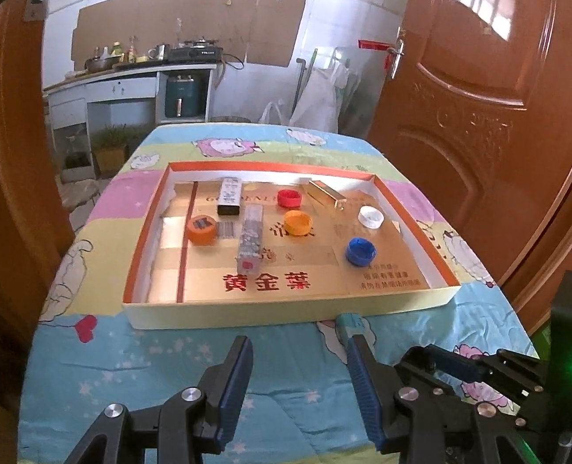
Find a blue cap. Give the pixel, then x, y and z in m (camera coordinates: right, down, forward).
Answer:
(361, 251), at (0.078, 0.019, 0.271)

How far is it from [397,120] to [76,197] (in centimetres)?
136.8

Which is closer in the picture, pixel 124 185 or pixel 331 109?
pixel 124 185

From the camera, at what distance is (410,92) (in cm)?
82.1

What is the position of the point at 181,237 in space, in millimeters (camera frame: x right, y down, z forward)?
(-106, 3, 260)

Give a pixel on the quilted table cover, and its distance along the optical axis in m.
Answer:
(172, 360), 0.162 m

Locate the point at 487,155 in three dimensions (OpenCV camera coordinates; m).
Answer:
(0.508, -0.222, 0.535)

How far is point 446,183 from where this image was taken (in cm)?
68.9

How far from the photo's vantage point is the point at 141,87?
1278 mm

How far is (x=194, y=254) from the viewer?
0.801ft

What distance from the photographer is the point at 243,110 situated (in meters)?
1.92

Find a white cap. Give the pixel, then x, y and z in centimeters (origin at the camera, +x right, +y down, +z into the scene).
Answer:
(370, 217), at (10.2, -1.9, 31.8)

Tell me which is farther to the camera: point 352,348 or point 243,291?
point 243,291

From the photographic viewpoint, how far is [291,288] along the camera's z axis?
0.23 metres

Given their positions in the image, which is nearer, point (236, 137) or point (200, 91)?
point (236, 137)

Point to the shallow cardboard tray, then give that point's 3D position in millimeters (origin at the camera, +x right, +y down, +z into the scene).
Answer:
[287,312], at (1, 59, 193)

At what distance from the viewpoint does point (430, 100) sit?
726 millimetres

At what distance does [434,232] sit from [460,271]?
82mm

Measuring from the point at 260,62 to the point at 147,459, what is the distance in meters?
2.19

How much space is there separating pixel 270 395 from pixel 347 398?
0.180 ft

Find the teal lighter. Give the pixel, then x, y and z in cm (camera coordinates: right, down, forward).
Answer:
[350,322], at (5.1, 7.1, 20.1)

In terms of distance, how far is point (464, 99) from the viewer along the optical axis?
0.59 metres
